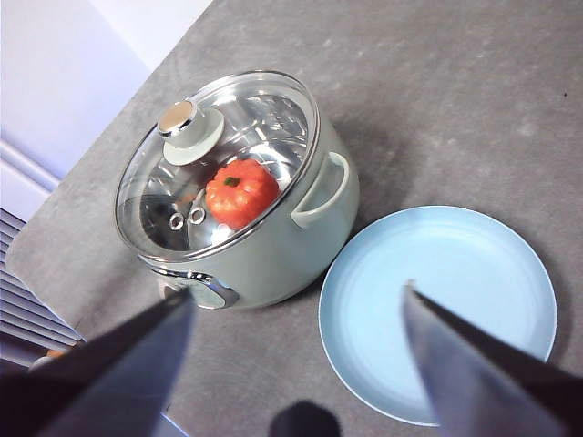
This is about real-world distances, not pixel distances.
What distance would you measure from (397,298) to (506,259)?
0.103m

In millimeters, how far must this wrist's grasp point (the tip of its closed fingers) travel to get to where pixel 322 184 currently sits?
240

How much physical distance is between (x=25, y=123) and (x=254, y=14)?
74.3cm

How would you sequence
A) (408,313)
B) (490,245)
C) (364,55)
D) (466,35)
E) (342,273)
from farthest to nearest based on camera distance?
(364,55) > (466,35) > (342,273) > (490,245) > (408,313)

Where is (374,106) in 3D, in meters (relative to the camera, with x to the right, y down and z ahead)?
(0.102, -0.149, 0.551)

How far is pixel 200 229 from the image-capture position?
0.466 meters

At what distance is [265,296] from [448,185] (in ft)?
0.743

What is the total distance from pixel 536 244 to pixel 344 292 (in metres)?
0.181

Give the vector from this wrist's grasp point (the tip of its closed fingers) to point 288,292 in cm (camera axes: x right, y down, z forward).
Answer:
(-1.1, 5.1, 28.1)

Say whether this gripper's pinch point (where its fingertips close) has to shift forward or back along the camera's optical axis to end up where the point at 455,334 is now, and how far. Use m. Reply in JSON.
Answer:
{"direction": "back", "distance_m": 0.036}

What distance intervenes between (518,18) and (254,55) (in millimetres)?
432

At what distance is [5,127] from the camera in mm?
1121

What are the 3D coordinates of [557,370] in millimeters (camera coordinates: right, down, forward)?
(53, 32, 84)

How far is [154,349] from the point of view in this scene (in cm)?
10.0

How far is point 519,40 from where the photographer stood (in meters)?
0.503

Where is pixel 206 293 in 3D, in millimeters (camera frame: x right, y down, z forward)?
(-90, 74, 397)

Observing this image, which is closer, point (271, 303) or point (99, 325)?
point (271, 303)

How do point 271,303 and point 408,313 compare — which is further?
point 271,303

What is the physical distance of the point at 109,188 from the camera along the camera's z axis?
723mm

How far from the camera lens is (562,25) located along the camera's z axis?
1.591 feet

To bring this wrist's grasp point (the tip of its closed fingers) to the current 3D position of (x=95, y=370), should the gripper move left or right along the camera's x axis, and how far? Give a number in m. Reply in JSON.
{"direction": "left", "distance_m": 0.039}

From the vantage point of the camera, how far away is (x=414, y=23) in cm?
60.7

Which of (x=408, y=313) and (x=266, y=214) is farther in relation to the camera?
(x=266, y=214)

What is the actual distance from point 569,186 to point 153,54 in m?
1.142

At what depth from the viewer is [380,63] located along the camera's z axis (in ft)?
1.940

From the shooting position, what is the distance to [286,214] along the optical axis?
0.353 metres

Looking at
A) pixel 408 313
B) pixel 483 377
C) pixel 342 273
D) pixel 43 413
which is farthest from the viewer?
pixel 342 273
